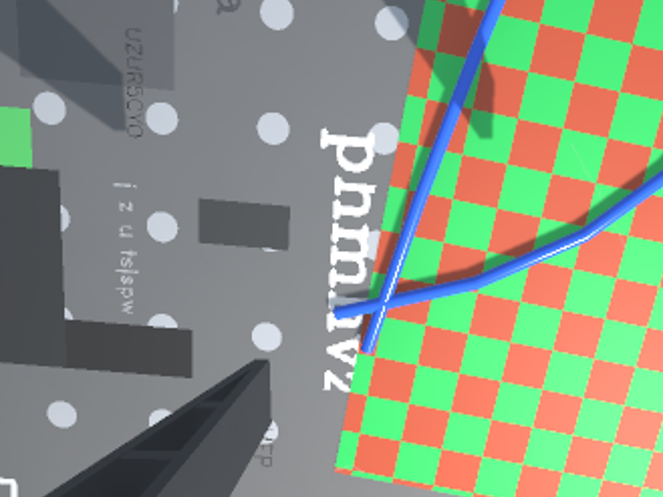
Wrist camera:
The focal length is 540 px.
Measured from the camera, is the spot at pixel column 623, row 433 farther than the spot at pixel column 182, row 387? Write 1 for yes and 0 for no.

0

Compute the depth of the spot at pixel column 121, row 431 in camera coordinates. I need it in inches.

9.8

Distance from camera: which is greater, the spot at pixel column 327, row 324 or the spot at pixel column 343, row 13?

spot at pixel column 327, row 324

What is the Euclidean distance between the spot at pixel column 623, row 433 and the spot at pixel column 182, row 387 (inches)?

7.0

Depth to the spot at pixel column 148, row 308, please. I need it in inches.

9.2

